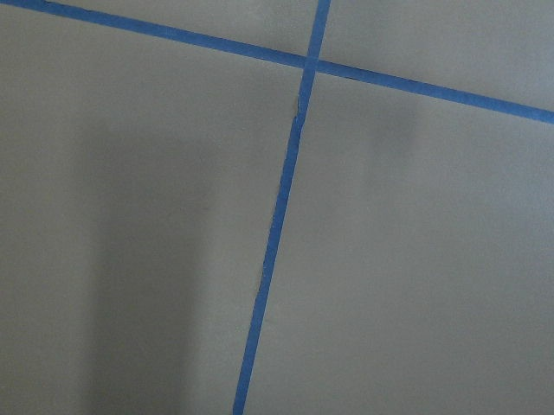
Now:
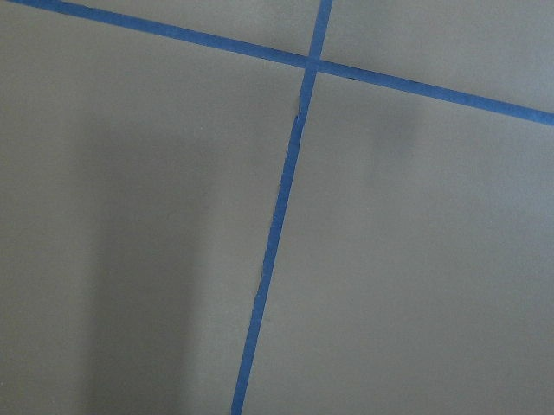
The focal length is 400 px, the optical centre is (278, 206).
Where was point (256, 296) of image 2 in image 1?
[257, 298]
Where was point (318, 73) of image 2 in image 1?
[317, 74]
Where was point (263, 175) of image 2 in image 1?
[263, 176]
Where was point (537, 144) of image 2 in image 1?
[538, 143]
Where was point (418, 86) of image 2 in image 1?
[417, 85]
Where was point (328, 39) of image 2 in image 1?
[327, 39]
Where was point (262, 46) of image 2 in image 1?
[261, 46]
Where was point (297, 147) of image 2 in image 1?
[296, 147]
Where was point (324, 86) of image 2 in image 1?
[322, 86]
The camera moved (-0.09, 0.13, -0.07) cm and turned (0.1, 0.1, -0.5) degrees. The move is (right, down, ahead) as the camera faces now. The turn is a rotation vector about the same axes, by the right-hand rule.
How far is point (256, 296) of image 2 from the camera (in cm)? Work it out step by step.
Match in image 1: (257, 298)
Lens distortion: small
Without the rotation = (257, 298) rotated by (-0.1, -0.1, 0.5) degrees = (255, 299)
Parallax in y = 299 - 296 = 3 px, too small to triangulate
Depth: about 35.3 cm
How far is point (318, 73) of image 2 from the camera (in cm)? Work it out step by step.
Match in image 1: (317, 74)
Lens distortion: small
Without the rotation = (317, 74) rotated by (-0.1, -0.1, 0.5) degrees = (317, 75)
Parallax in y = 75 - 73 = 2 px, too small to triangulate
Depth: about 33.9 cm
